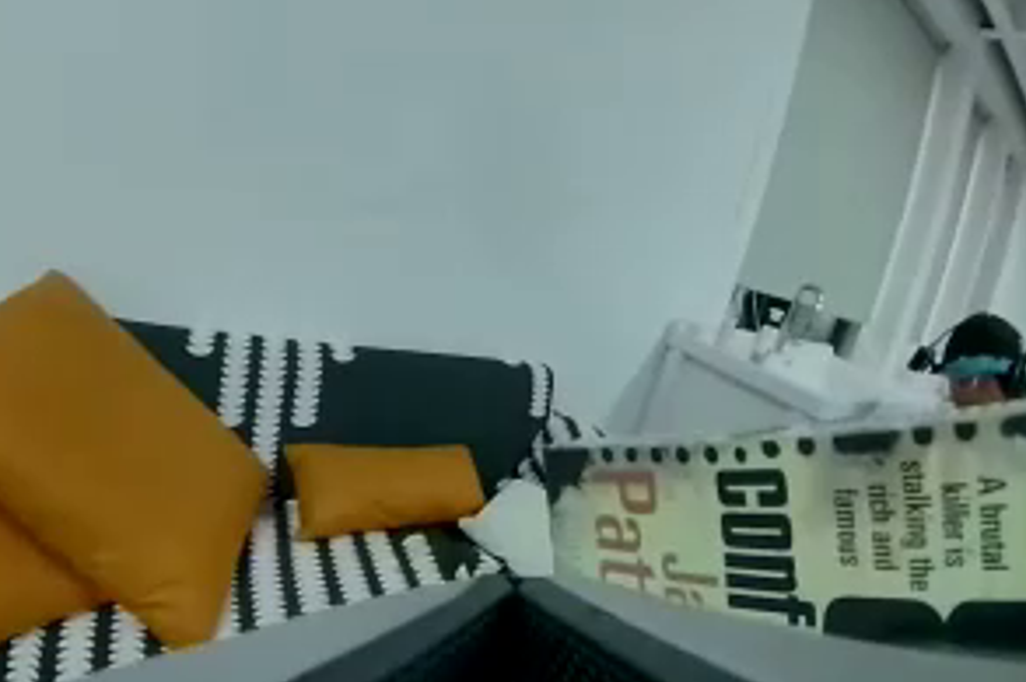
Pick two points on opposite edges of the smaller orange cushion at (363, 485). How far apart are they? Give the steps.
Real span ≈ 34.1 cm
Edges: (295, 494), (473, 471)
Span in pixels = √((473 - 295)² + (494 - 471)²) = 179 px
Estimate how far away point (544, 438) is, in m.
1.237
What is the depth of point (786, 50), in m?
1.460
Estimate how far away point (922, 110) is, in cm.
240.4
